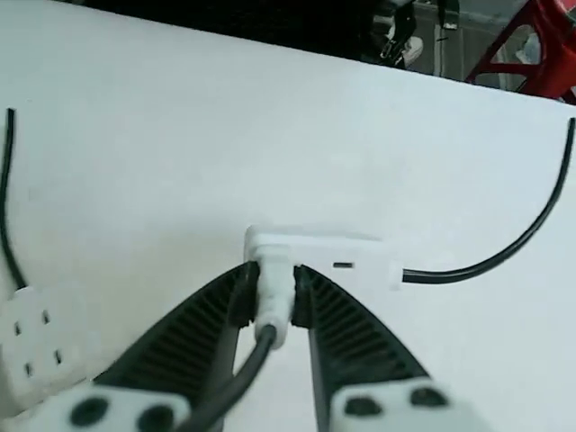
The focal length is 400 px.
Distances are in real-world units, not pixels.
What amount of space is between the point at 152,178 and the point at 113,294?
7.5 cm

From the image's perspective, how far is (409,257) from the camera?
24.9 cm

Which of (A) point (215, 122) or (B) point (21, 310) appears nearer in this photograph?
(B) point (21, 310)

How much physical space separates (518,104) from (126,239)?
0.30m

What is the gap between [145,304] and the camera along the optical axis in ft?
0.72

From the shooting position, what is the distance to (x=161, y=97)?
286mm

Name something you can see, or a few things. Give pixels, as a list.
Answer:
- plug (272, 307)
- socket block (324, 256)

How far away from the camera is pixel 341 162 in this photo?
10.88 inches

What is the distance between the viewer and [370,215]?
0.852 ft

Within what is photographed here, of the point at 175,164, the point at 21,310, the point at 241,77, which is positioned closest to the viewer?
the point at 21,310

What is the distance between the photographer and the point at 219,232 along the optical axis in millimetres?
244

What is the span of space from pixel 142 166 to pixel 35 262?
0.265ft

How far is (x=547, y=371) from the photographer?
0.740 ft

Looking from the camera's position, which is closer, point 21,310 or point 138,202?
point 21,310

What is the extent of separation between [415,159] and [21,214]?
0.25 m

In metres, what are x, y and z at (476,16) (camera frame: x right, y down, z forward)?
(0.582, -0.653, 1.331)

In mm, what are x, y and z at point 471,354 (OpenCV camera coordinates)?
(96, 76, 226)

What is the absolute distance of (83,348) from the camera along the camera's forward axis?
0.19 meters
